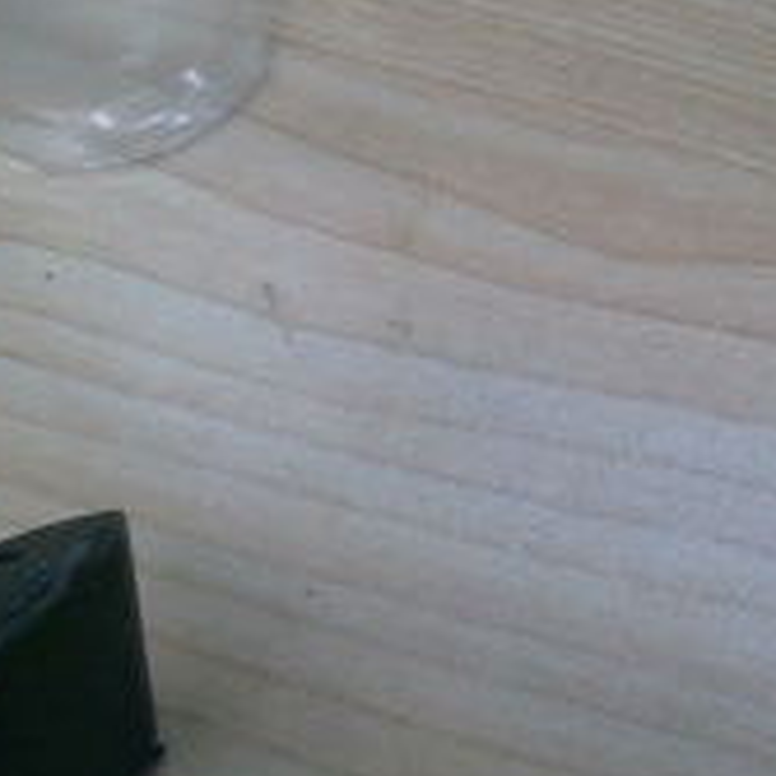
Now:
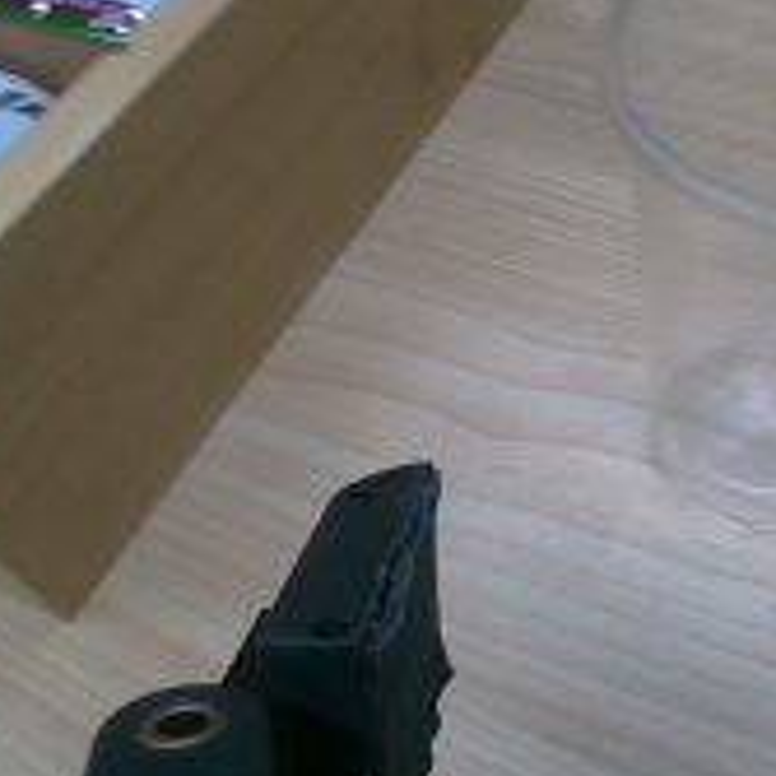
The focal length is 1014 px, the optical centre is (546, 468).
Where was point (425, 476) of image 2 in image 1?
on the gripper
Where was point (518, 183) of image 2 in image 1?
out of view
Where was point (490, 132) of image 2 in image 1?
out of view
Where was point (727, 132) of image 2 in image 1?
out of view
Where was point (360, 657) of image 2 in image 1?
on the gripper
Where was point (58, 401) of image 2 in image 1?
out of view
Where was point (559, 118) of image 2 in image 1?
out of view
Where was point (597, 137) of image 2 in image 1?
out of view
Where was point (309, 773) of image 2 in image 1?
on the gripper
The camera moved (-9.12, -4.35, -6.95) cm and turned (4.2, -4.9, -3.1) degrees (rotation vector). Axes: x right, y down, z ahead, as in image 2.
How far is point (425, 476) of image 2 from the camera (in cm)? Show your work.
Match in image 1: it moves with the camera, so can't triangulate
Estimated depth ~ 10.1 cm
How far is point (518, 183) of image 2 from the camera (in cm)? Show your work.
Match in image 1: out of view, so can't triangulate
Estimated depth ~ 25.8 cm
